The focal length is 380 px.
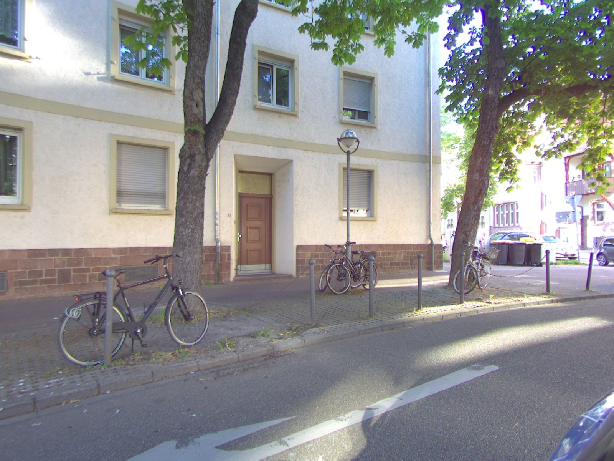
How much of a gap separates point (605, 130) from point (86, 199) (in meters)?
14.2

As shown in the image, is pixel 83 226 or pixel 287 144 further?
pixel 287 144

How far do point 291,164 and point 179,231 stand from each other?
5.93 meters

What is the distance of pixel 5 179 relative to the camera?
779cm

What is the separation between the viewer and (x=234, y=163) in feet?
34.5

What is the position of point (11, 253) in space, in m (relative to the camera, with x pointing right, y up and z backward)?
(-5.92, -0.45, -7.34)

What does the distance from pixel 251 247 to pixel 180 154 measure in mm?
5619

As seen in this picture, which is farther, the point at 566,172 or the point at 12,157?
the point at 566,172

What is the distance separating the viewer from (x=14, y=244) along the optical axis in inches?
293

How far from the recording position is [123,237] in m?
8.75

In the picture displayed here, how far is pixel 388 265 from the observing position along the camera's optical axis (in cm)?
1300

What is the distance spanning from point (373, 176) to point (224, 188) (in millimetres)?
5218

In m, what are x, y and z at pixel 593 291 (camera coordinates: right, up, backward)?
(6.99, -1.42, -9.71)

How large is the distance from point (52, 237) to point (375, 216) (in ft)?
30.1

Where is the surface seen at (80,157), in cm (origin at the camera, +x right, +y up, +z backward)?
(-503, 155, -822)

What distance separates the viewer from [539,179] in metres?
41.3

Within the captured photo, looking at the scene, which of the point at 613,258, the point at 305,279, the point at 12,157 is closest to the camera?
the point at 12,157

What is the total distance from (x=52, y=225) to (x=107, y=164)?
1.73 meters

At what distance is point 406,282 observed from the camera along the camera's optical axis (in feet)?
35.9

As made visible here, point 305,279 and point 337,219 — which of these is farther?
point 337,219

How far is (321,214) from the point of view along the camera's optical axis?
11.9m

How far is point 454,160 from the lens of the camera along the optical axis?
32167 mm

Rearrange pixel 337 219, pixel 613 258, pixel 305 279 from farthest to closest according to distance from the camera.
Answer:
pixel 613 258 → pixel 337 219 → pixel 305 279
